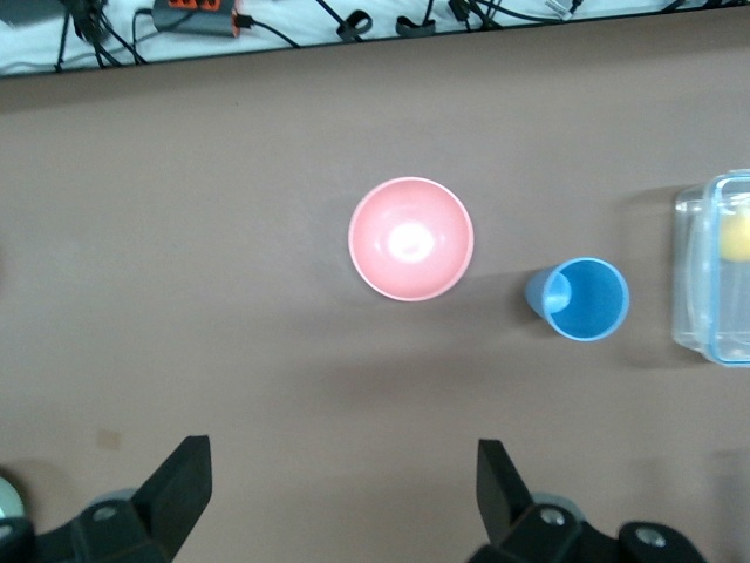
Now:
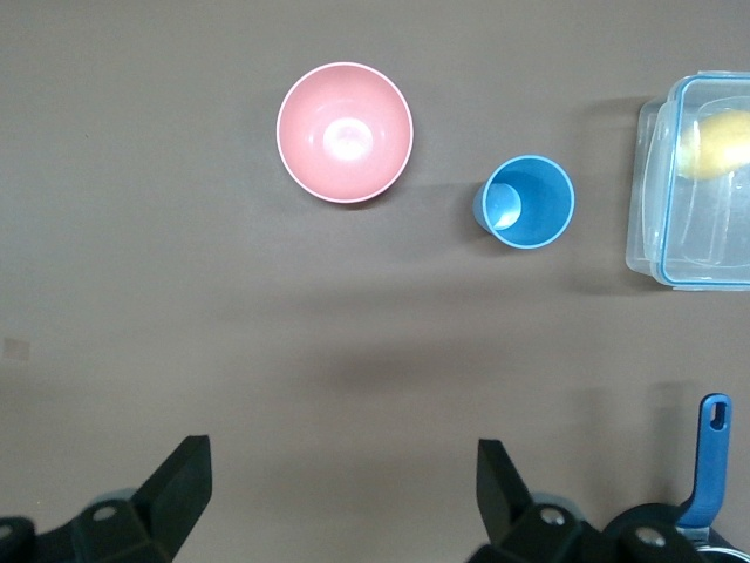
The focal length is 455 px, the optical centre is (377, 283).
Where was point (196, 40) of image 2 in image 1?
[270, 158]
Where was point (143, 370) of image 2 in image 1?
[224, 455]
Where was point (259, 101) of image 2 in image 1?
[327, 208]
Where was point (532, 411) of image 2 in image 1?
[593, 482]
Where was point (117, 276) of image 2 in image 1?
[200, 369]
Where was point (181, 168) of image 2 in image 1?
[257, 270]
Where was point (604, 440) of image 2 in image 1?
[665, 509]
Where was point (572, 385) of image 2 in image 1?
[630, 456]
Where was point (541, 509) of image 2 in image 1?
on the gripper
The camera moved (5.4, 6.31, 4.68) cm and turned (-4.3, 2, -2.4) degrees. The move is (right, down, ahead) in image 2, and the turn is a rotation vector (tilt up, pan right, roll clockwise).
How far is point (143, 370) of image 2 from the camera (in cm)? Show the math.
Same point in image 1: (224, 455)
Lens distortion: small
With the camera's turn undone = (224, 455) rotated by (4.3, -2, 2.4) degrees = (204, 412)
Disparity in x = 204 - 143 = 61 px
Pixels from centre = 204 - 377 = -173 px
Depth = (focal length * move right - pixels from centre * move ahead) / disparity = (455 * 5.4 - (-173) * 4.68) / 61 = (2457 - (-809.64)) / 61 = 3266.64 / 61 = 53.6 cm
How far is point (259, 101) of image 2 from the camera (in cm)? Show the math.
Same point in image 1: (327, 208)
Lens distortion: small
With the camera's turn undone = (327, 208) rotated by (4.3, -2, 2.4) degrees = (314, 170)
Disparity in y = 170 - 101 = 69 px
Pixels from centre = 170 - 283 = -113 px
Depth = (focal length * move down - pixels from centre * move ahead) / disparity = (455 * 6.31 - (-113) * 4.68) / 69 = (2871.05 - (-528.84)) / 69 = 3399.89 / 69 = 49.3 cm
